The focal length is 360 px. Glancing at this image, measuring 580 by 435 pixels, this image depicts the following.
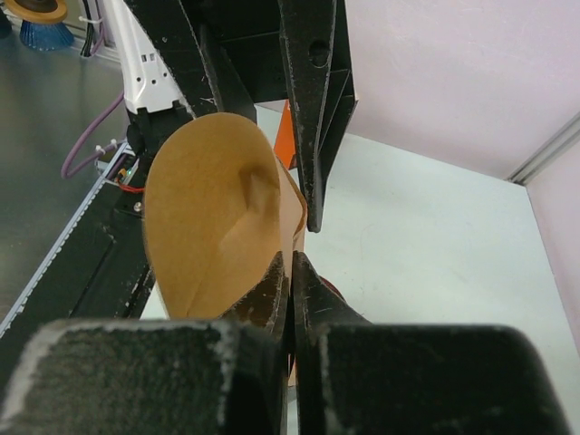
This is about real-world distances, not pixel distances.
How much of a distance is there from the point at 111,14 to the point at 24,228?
31.8 cm

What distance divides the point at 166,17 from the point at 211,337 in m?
0.135

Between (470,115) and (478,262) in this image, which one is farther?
(470,115)

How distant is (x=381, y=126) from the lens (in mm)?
832

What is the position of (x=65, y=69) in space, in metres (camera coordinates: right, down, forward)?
(-0.452, -0.298, 0.695)

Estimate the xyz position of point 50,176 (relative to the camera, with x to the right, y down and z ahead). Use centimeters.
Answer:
(-38.6, -6.8, 55.5)

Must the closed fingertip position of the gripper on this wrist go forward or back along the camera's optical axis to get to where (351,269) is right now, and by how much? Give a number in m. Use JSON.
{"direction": "forward", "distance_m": 0.437}

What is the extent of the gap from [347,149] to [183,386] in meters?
0.753

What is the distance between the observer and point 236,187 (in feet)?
0.521

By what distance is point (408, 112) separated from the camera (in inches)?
31.14

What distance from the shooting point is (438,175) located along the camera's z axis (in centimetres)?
77.5

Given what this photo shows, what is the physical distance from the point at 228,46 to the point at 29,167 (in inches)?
21.67

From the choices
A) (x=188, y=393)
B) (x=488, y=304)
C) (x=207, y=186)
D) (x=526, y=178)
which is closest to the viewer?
(x=188, y=393)

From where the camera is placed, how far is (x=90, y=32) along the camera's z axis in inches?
27.87

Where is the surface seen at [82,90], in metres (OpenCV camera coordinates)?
(-0.406, -0.249, 0.675)

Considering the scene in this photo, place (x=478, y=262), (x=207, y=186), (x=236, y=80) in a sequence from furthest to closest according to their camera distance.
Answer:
(x=478, y=262) → (x=236, y=80) → (x=207, y=186)

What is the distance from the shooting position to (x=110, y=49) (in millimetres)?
752

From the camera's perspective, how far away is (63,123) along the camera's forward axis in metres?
0.619

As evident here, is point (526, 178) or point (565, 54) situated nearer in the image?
point (565, 54)

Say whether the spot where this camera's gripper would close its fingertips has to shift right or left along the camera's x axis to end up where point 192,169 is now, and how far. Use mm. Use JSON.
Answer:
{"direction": "left", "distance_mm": 40}

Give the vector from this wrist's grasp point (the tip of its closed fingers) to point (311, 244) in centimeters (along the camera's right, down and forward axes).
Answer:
(3.0, 2.5, 44.8)

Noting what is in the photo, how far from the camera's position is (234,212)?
162 millimetres

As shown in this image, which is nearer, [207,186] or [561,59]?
[207,186]

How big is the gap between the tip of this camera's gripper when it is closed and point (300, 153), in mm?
45

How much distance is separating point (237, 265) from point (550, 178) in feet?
2.832

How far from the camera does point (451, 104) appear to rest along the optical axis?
75.6 centimetres

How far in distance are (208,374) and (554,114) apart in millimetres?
917
